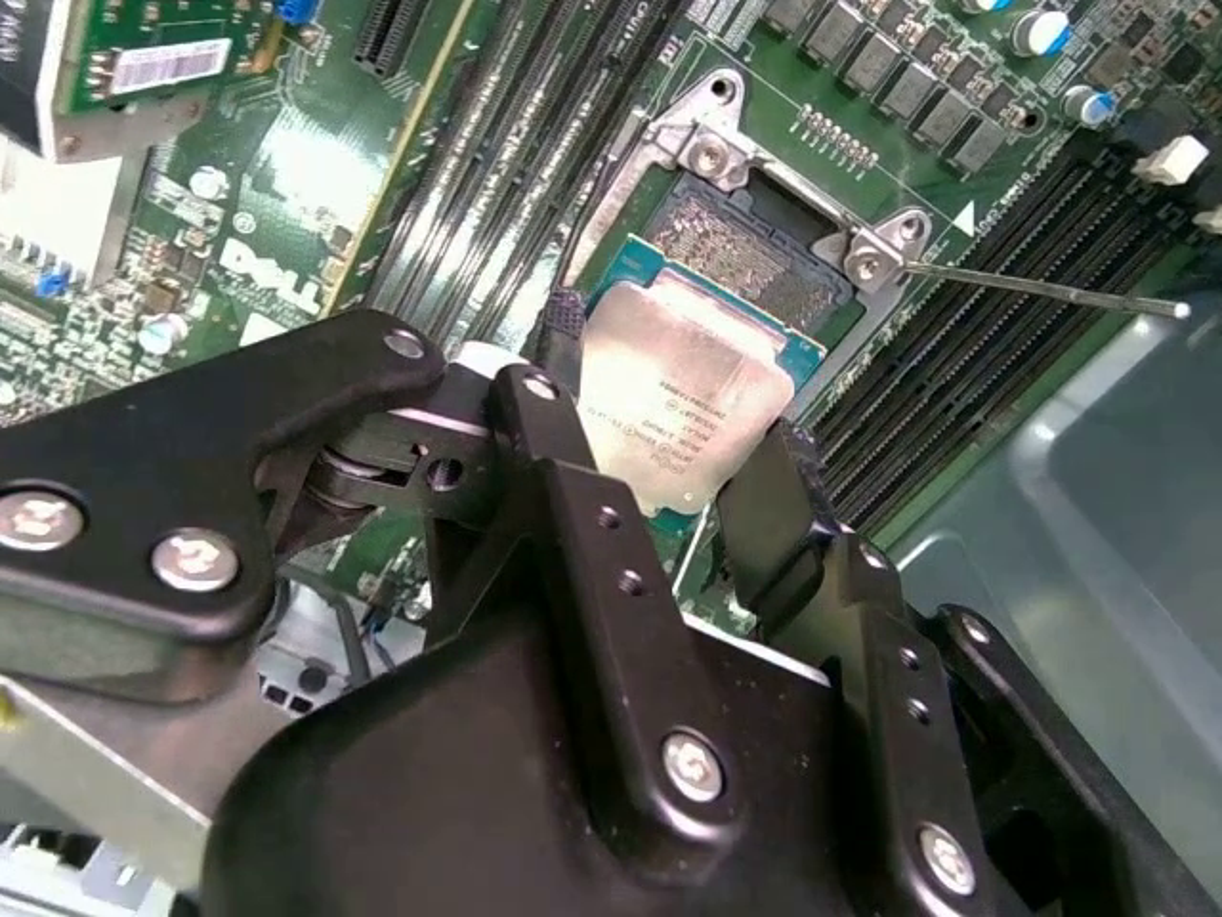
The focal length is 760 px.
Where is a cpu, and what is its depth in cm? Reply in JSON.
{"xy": [678, 392], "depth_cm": 14.5}
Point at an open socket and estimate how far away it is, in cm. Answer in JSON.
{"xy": [736, 237], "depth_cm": 17.9}
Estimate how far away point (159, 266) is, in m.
0.194
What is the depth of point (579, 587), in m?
0.074
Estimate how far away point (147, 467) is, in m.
0.067
